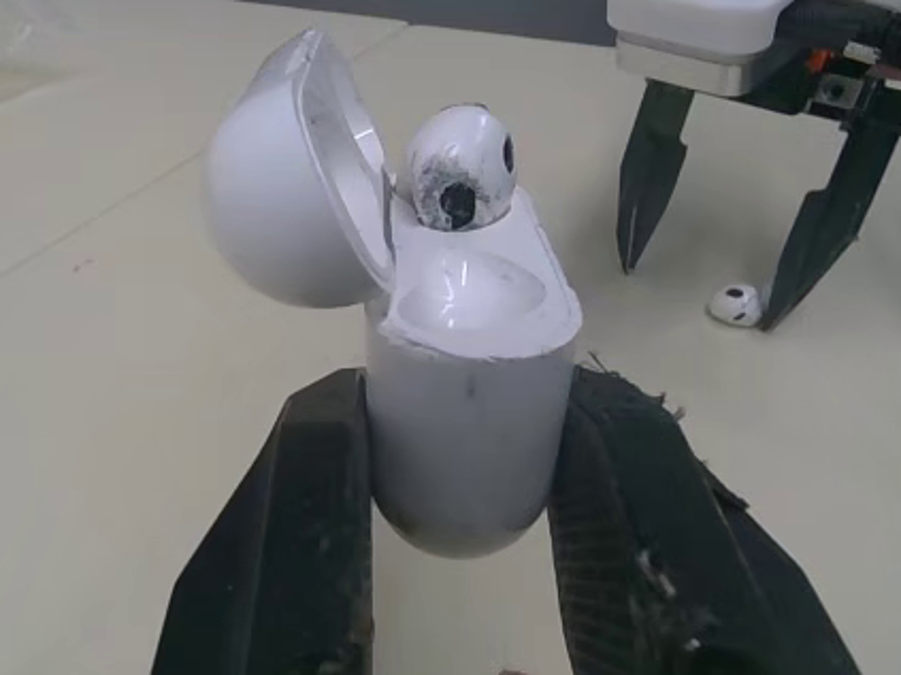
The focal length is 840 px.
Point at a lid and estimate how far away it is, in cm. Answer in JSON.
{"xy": [299, 190], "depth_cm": 7.1}
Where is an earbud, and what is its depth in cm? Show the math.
Position in the image: (461, 154)
Edges: (456, 107), (466, 228)
Apparent size = √((466 - 456)² + (228 - 107)²) = 121 px
True size ≈ 1.3 cm
Depth = focal length × true size / apparent size = 840 × 1.3 / 121 = 9.0 cm
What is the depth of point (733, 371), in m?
0.264
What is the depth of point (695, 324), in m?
0.283
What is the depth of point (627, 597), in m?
0.064
